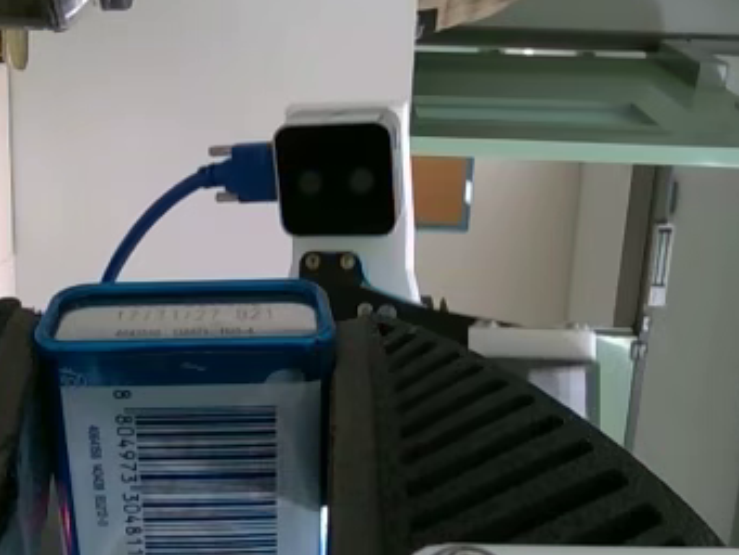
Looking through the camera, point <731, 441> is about 2949 millimetres away.
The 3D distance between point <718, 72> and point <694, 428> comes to 1202 millimetres.
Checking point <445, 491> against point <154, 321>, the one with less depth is point <445, 491>.
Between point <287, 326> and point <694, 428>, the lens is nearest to point <287, 326>.
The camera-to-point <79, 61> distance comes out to 781 millimetres.
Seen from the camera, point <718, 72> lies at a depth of 2324 millimetres.
